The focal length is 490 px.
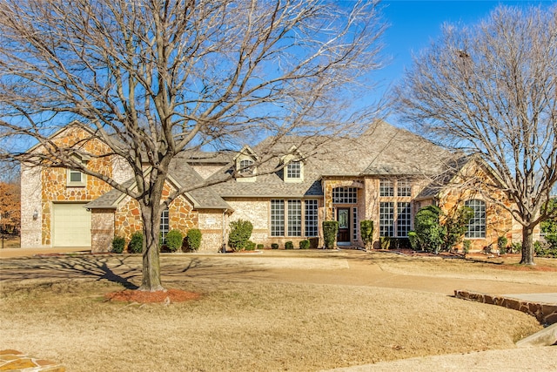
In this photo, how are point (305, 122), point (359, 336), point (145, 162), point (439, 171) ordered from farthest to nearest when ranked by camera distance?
1. point (145, 162)
2. point (439, 171)
3. point (305, 122)
4. point (359, 336)

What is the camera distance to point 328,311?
10.1 m

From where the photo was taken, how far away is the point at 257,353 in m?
7.41

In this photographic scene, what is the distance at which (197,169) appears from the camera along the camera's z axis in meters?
30.6

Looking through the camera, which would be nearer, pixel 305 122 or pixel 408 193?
pixel 305 122

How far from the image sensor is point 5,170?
35.9 feet

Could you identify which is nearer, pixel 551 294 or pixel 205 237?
pixel 551 294

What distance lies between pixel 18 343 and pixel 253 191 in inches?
820

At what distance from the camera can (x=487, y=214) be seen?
25453 mm

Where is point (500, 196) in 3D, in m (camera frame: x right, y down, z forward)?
(11.23, 0.53, 24.81)

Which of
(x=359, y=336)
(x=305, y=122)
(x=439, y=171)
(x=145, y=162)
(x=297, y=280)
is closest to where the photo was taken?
(x=359, y=336)

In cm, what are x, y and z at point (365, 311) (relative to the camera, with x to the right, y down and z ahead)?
(179, 258, 1013)

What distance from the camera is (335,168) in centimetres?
2839

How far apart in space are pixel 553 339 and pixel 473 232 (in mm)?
17783

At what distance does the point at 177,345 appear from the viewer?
7684 millimetres

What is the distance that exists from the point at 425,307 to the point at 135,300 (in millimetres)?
6287

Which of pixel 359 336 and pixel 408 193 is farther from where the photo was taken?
pixel 408 193

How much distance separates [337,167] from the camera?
28422mm

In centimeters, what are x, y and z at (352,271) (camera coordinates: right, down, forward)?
(258, 299, 1725)

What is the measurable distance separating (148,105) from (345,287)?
22.6 ft

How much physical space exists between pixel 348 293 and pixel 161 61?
22.9 feet

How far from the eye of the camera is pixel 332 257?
22359 millimetres

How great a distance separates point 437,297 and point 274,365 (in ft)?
20.2
